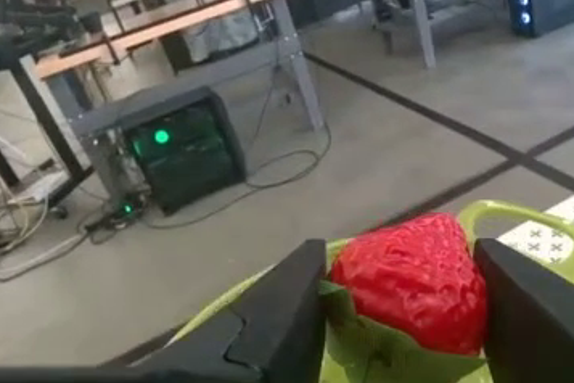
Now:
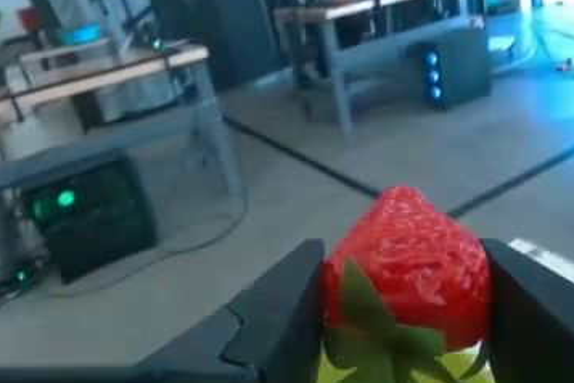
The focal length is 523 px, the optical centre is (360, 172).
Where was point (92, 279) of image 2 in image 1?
[189, 212]
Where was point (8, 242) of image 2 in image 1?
[115, 177]
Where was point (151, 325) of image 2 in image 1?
[244, 255]
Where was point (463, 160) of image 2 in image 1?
[555, 89]
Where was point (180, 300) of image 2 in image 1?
[270, 232]
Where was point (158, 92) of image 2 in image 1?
[241, 30]
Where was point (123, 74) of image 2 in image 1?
[206, 14]
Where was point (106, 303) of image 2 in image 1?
[203, 234]
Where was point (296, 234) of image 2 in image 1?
[379, 168]
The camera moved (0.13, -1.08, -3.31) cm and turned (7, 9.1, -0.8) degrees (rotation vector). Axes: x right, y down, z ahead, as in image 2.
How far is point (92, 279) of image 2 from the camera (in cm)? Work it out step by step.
In image 1: (189, 212)
Lens distortion: small
With the camera's turn undone = (189, 212) rotated by (-7, -9.1, 0.8) degrees = (86, 279)
Parallax in x = 86 - 92 = -6 px, too small to triangulate
Depth ~ 256.9 cm
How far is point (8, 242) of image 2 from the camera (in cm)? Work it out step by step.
In image 1: (115, 177)
Lens distortion: small
With the camera's turn undone = (115, 177) rotated by (-7, -9.1, 0.8) degrees = (1, 241)
Parallax in x = 1 - 8 = -7 px, too small to triangulate
Depth ~ 259.0 cm
